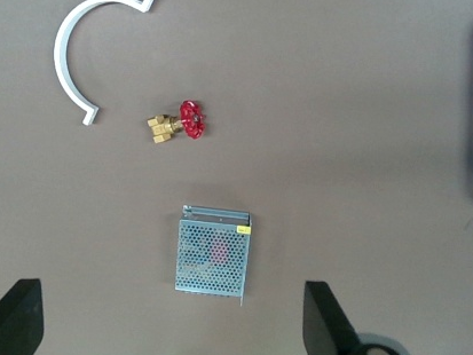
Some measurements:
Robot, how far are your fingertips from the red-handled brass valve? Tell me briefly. The straight-line distance between the gripper tips and the red-handled brass valve is 422 millimeters.
